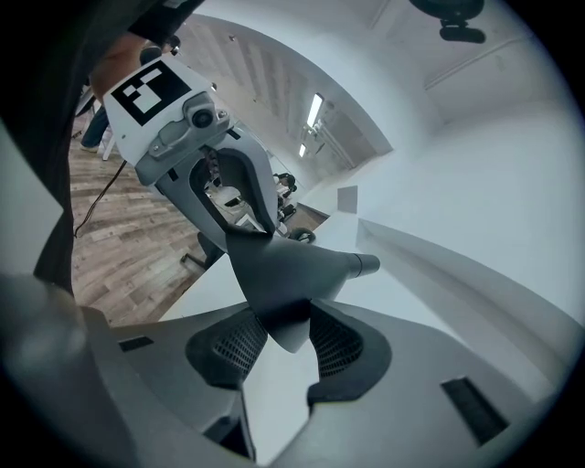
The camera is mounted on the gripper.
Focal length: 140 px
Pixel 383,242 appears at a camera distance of 77.1 cm.
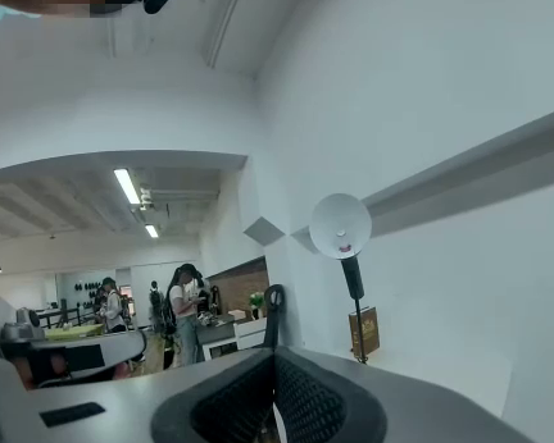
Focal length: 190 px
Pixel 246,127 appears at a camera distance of 150.8 cm.
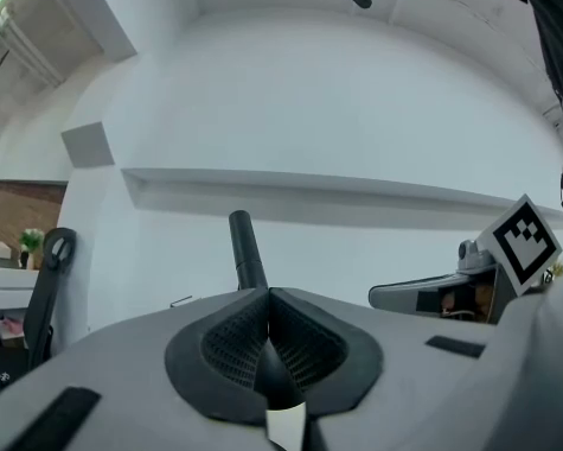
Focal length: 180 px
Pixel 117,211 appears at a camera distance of 63.0 cm.
